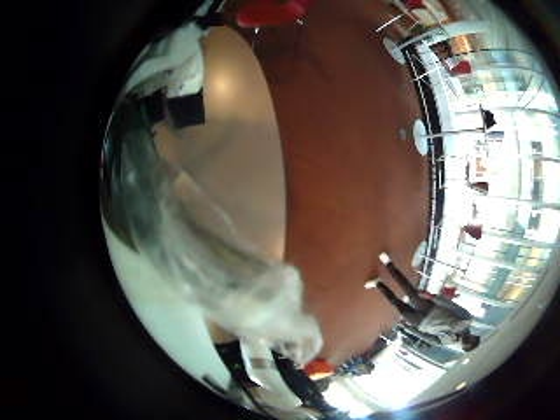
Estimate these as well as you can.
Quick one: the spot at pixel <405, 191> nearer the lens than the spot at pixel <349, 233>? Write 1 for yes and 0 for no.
0
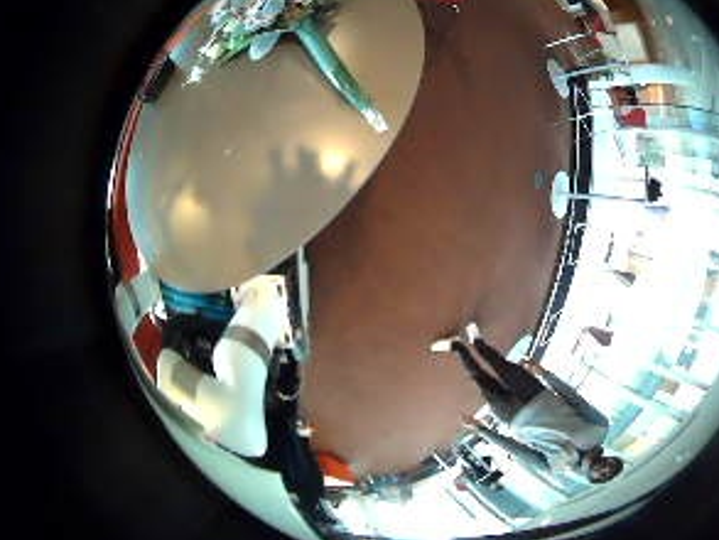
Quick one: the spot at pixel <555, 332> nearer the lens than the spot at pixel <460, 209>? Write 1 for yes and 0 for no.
0
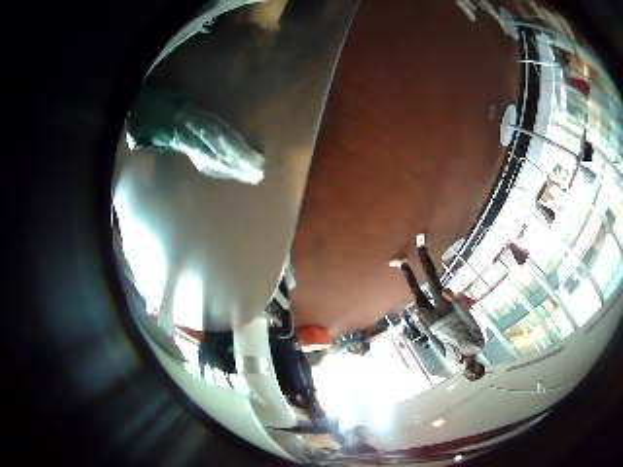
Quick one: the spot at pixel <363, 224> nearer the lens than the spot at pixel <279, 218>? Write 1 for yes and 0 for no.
0
